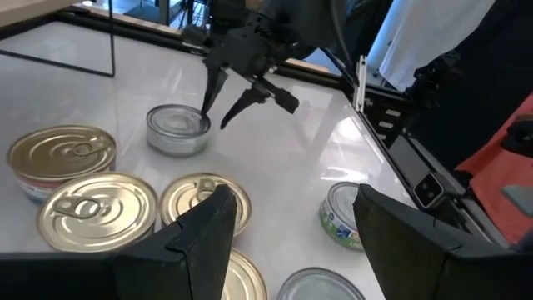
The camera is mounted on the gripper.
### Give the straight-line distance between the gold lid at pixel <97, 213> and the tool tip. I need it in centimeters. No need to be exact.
19

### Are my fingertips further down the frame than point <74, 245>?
No

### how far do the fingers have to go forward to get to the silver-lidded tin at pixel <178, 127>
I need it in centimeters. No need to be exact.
25

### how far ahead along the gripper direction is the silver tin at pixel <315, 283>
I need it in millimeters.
85

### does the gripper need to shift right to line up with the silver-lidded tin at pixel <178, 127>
No

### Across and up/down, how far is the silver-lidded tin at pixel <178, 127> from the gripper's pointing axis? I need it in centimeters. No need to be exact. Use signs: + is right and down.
-13, 4

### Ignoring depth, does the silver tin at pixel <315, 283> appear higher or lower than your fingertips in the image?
Lower

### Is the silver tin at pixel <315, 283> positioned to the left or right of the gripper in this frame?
right

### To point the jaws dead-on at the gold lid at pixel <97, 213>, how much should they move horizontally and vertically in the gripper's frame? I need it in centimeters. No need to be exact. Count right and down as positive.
-15, 7

